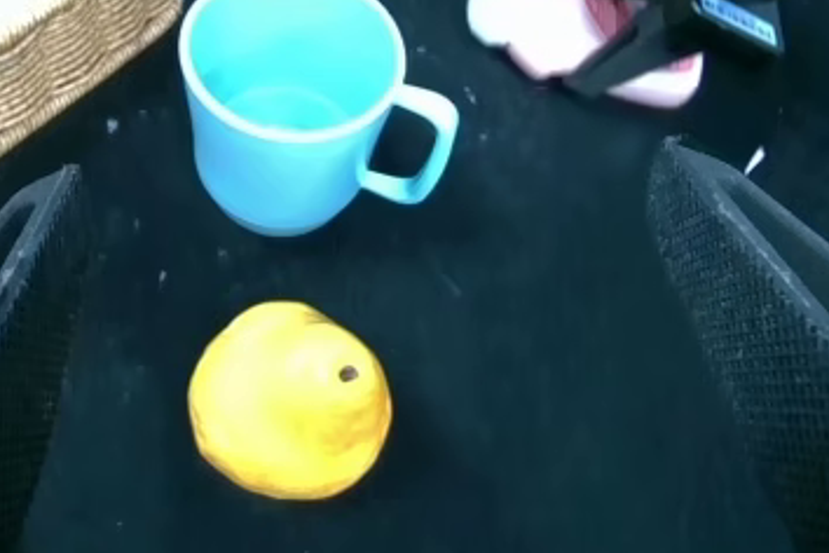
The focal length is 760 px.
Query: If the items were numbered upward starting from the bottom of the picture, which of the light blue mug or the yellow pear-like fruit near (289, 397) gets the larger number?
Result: the light blue mug
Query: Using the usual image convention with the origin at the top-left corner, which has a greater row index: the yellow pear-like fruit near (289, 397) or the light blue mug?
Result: the yellow pear-like fruit
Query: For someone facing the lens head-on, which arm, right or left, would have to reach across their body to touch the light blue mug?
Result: left
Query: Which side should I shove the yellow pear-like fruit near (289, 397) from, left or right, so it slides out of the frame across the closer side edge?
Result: right
